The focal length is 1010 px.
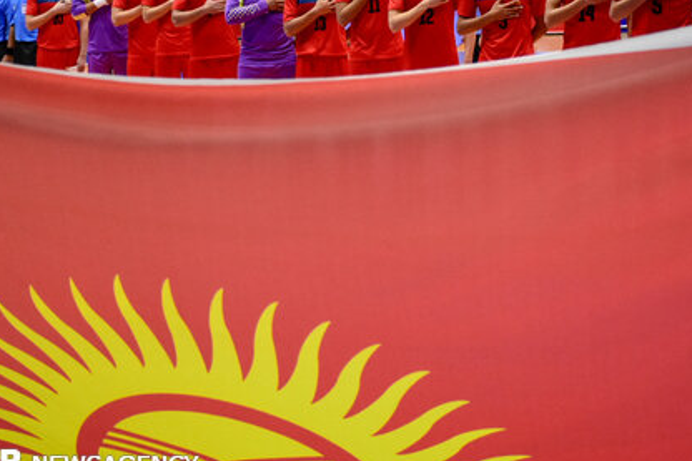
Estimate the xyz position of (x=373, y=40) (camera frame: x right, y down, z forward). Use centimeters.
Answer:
(19, -131, 696)

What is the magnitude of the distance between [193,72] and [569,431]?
617cm

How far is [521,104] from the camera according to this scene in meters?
2.00

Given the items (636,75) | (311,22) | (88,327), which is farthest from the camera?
(311,22)

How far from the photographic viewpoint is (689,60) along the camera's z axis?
6.30ft

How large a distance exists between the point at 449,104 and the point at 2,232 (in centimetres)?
108

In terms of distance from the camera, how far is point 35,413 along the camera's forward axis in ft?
7.94

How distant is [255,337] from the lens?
221 cm

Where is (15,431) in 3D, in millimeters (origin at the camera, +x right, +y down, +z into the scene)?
(-778, 474, 2453)

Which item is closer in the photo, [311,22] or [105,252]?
[105,252]

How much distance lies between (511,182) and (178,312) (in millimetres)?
782

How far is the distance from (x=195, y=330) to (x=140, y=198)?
1.02 feet

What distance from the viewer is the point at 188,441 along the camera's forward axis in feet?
7.55

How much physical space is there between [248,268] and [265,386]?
261mm

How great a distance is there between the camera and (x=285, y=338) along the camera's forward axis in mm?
2193

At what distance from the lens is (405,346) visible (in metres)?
2.14

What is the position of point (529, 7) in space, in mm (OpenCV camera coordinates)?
(1180, -1432, 6400)

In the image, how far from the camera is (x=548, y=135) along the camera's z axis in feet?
6.55

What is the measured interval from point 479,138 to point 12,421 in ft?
4.27

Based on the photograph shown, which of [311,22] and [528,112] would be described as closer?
[528,112]

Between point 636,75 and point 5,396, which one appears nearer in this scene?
point 636,75

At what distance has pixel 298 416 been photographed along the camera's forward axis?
2219 millimetres

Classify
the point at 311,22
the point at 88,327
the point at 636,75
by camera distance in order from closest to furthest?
the point at 636,75 → the point at 88,327 → the point at 311,22
